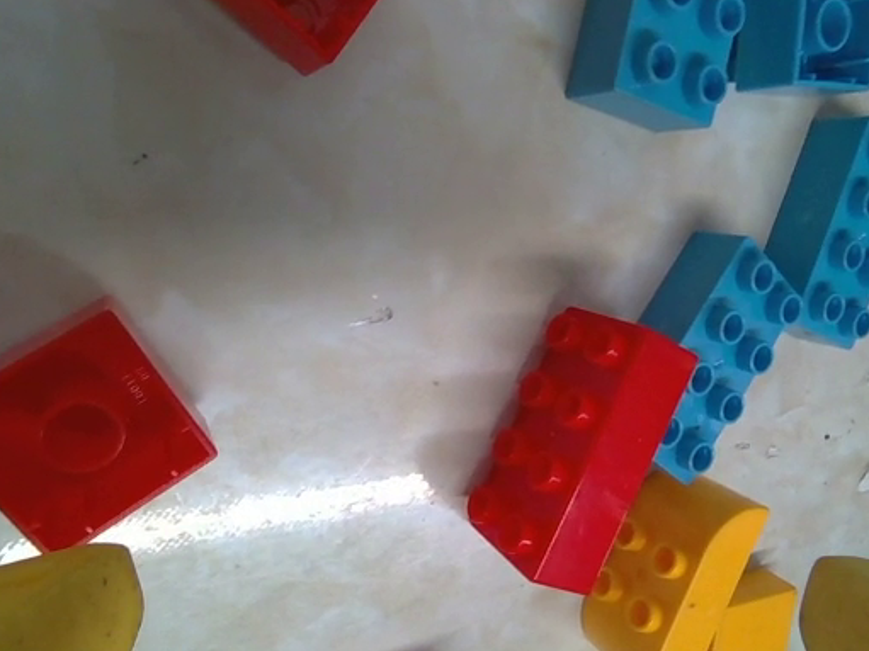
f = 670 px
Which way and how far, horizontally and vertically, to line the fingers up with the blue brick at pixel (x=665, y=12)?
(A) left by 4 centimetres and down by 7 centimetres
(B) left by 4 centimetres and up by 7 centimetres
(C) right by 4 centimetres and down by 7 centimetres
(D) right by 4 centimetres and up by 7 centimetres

D

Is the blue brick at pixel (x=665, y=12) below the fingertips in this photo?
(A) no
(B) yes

A

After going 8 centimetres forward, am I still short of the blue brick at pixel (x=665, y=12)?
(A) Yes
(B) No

A

